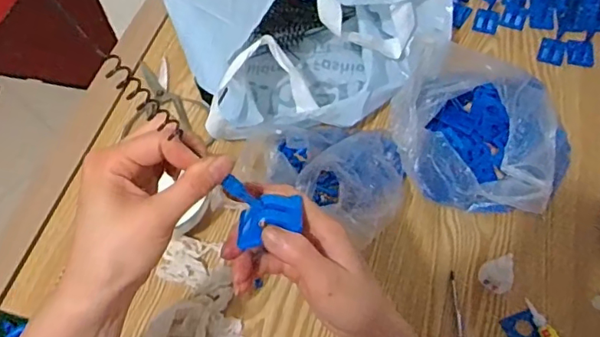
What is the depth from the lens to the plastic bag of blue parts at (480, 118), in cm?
63.2
